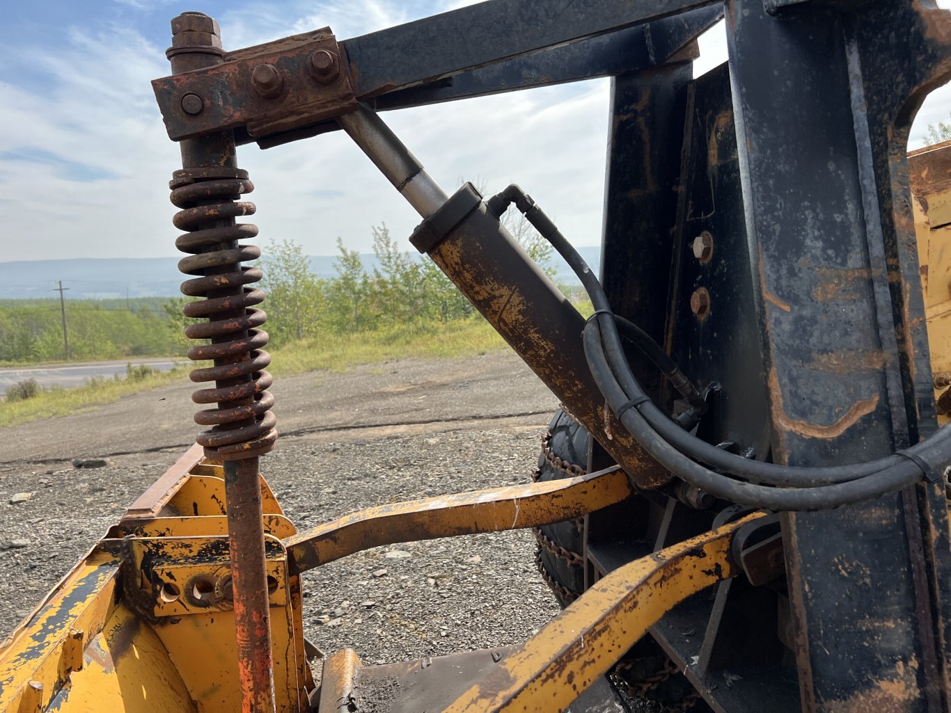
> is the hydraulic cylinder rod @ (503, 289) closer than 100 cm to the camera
No.
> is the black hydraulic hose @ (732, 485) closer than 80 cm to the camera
No.
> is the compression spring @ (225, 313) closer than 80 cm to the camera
No.
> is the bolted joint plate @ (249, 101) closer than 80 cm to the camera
No.
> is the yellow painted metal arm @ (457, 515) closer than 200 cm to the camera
Yes.
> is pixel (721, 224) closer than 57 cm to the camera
No.
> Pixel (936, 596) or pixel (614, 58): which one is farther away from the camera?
Pixel (614, 58).
